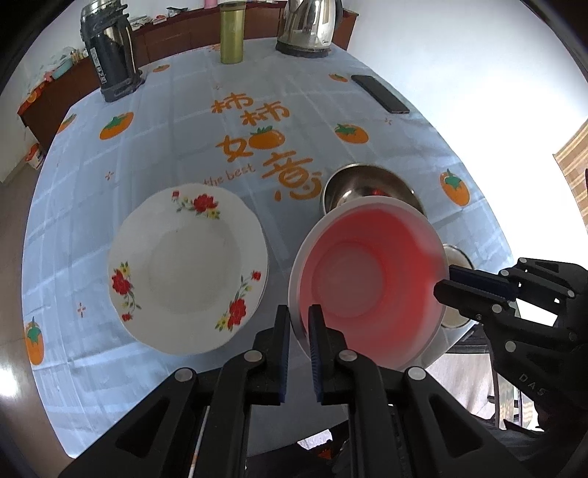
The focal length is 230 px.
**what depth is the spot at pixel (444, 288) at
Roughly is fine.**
13cm

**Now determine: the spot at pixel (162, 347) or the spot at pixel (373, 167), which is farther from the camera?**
the spot at pixel (373, 167)

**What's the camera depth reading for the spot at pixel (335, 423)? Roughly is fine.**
20cm

